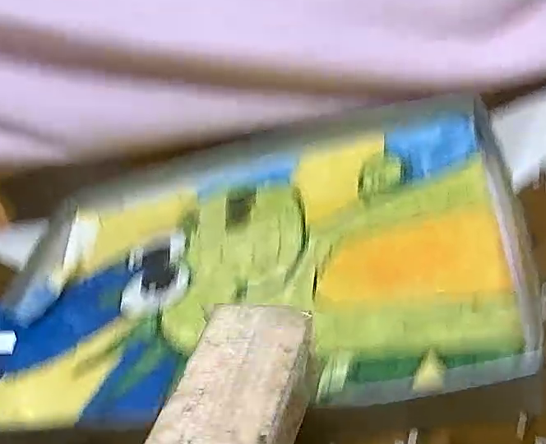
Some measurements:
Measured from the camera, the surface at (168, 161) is 51 centimetres away.
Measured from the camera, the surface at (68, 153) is 49 centimetres away.
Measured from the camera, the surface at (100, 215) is 52 centimetres away.
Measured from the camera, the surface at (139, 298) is 42 centimetres away.
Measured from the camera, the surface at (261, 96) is 46 centimetres away.
